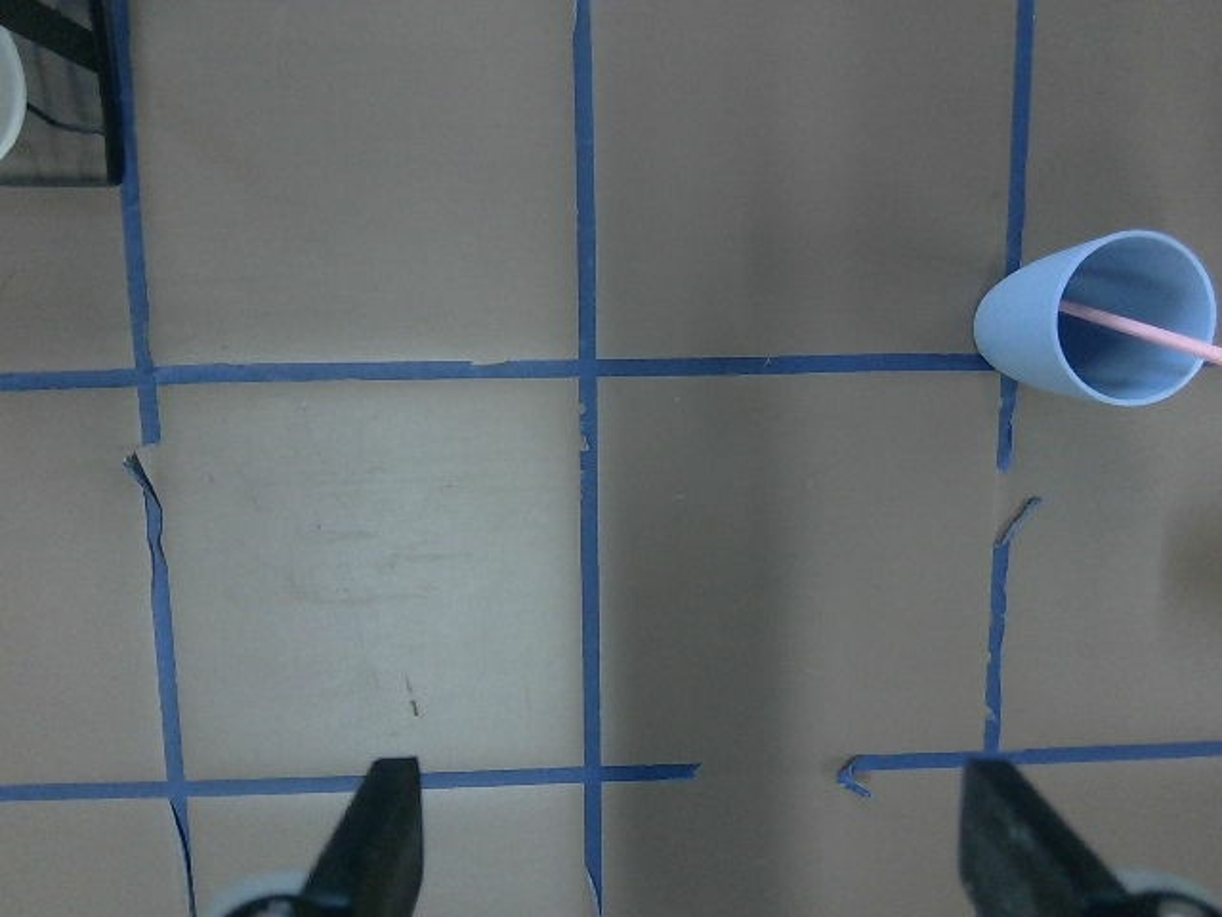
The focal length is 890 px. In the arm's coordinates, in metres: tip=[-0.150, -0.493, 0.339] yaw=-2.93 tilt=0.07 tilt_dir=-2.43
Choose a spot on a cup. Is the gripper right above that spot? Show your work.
Cup: pixel (1138, 276)
Going straight down, the gripper lands at: (607, 514)
Offset right in the picture ≈ 0.262 m
Offset up in the picture ≈ 0.121 m
Picture right, in the arm's axes = (cos(yaw), sin(yaw)) = (cos(-2.93), sin(-2.93)) = (-0.978, -0.210)
Picture up, in the arm's axes = (-sin(yaw), cos(yaw)) = (0.210, -0.978)
Move = offset right · picture right + offset up · picture up = 0.262 · (-0.978, -0.210) + 0.121 · (0.210, -0.978) = (-0.231, -0.173) m
Goal = tip + move = (-0.150, -0.493) + (-0.231, -0.173) = (-0.381, -0.666) m
Distance to move = √((-0.231)² + (-0.173)²) = 0.289 m
Lined up (within 0.02 m)? 0.289 ≥ 0.02, so no
